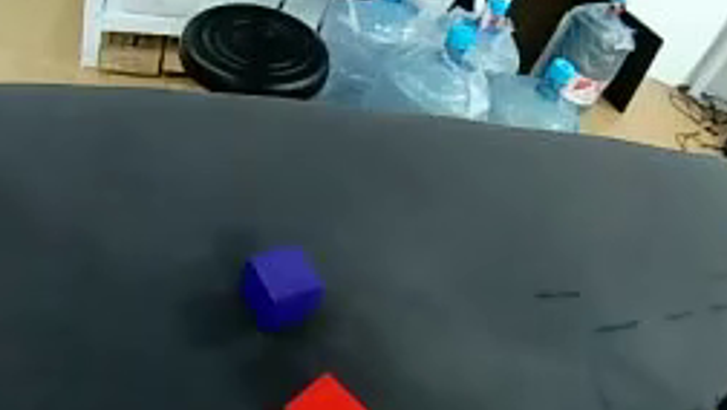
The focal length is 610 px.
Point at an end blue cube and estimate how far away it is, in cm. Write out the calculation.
Pixel: (284, 287)
Endpoints: (264, 252), (299, 322)
Size in the image = √((299 - 264)² + (322 - 252)²) = 78 px
Actual size ≈ 4.1 cm
Distance from the camera = focal length × actual size / size in the image = 610 × 4.1 / 78 = 32.1 cm
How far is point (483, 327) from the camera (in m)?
0.378
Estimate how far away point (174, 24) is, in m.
1.417
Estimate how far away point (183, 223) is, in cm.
33.6
